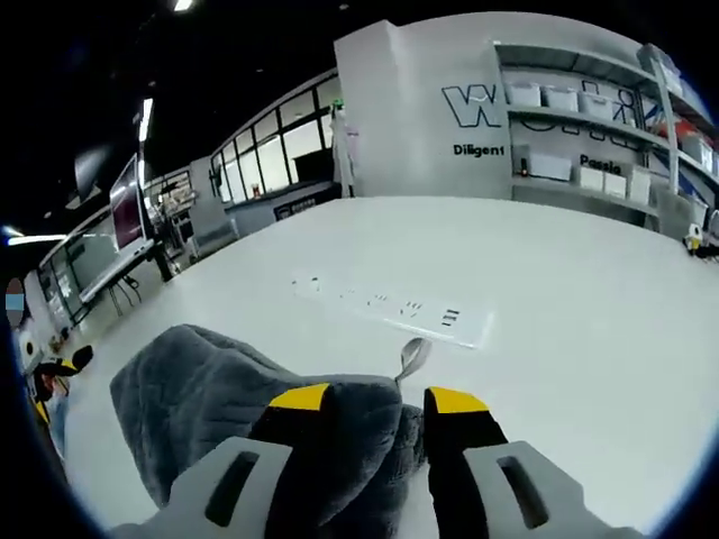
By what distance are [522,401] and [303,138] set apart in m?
4.415

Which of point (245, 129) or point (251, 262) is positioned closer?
point (251, 262)

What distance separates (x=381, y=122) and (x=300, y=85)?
2.086 metres

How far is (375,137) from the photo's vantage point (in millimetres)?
2213

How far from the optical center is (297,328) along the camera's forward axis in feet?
0.834

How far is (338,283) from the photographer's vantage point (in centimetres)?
33.2

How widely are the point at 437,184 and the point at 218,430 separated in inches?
99.89

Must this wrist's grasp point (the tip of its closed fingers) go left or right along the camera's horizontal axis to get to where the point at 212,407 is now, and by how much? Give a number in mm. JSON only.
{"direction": "left", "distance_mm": 131}

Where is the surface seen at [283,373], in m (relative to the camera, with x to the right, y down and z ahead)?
(-0.066, 0.070, 0.160)

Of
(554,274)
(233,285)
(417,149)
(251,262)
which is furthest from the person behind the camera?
(417,149)

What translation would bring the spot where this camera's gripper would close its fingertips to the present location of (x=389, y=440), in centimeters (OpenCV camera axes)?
(-0.3, 2.3, -3.2)

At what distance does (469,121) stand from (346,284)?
7.729 feet

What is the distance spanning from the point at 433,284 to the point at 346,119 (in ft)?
8.687

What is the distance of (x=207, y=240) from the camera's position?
7.245ft

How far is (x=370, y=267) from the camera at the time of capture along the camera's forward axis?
14.11 inches

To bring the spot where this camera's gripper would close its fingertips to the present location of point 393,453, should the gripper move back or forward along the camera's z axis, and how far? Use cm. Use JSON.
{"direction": "back", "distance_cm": 3.0}

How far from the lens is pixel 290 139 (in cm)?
364.5

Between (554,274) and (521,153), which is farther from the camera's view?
(521,153)

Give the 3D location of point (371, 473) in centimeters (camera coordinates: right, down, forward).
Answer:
(0.0, 9.0, 8.3)

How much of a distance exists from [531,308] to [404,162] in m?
2.406

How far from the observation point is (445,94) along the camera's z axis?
174.7cm

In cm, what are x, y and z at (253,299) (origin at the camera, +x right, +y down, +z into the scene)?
(-18.2, 3.0, 33.0)

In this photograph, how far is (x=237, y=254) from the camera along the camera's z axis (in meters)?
0.560

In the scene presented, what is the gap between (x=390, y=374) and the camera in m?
0.182

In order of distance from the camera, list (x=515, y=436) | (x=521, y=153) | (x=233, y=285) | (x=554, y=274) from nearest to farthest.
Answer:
(x=515, y=436) < (x=554, y=274) < (x=233, y=285) < (x=521, y=153)

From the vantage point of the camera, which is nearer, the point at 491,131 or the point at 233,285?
the point at 233,285

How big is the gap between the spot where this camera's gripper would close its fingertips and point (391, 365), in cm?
6.6
